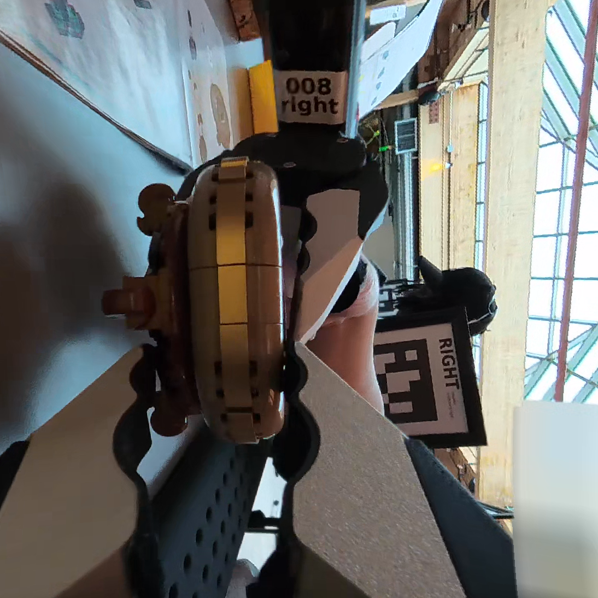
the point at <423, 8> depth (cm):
156.5
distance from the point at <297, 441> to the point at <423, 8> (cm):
172.1
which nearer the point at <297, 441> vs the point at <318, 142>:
point at <297, 441>
